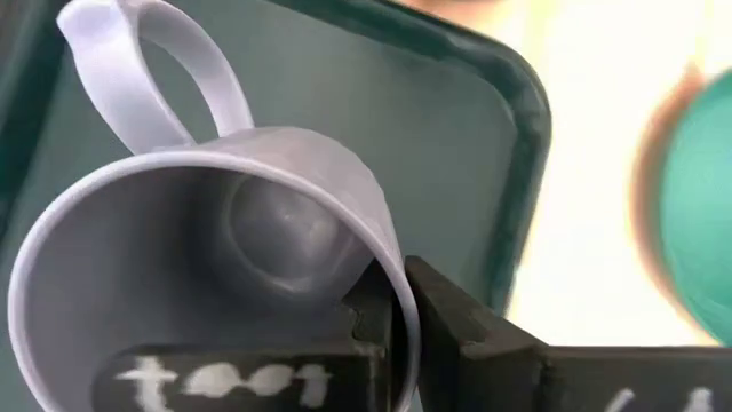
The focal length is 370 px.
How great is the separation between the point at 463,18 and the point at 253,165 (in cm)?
27.1

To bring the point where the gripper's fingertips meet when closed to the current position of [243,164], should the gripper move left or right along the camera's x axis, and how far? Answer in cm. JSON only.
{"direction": "left", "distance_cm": 3.3}

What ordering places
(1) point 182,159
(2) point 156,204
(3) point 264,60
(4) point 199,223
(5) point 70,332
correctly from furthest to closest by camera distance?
1. (3) point 264,60
2. (4) point 199,223
3. (2) point 156,204
4. (5) point 70,332
5. (1) point 182,159

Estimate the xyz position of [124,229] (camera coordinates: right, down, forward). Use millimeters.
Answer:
(-70, 6, 105)

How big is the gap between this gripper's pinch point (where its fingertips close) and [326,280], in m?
0.05

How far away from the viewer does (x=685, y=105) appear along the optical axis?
0.31 m

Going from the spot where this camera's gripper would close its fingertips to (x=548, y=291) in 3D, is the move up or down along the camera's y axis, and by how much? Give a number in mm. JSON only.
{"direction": "down", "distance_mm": 46}

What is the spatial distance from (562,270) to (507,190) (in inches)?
3.28

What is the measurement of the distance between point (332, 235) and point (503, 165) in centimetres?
18.8

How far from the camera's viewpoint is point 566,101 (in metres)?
0.30

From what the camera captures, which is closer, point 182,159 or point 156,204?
point 182,159

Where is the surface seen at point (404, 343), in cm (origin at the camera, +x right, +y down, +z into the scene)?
(0.8, 3.0, 8.2)

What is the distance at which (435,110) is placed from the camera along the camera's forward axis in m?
0.28

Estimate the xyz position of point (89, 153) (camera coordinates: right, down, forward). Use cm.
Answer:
(-18.7, -3.8, 24.5)

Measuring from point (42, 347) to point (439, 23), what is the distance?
271 millimetres

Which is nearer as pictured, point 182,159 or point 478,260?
point 182,159

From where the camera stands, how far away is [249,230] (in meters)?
0.15

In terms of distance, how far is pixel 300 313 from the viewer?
151 millimetres

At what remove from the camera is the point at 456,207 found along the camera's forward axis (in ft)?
0.93

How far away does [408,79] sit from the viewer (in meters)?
0.28

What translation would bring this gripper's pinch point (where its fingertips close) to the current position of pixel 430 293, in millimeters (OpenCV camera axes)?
(3, -1, -29)

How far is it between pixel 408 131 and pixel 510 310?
16.2cm

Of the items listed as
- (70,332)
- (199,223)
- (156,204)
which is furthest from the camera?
(199,223)

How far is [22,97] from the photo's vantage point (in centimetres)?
23.0

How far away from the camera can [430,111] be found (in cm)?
27.9

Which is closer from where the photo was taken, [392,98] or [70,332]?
[70,332]

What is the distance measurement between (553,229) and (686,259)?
0.413 feet
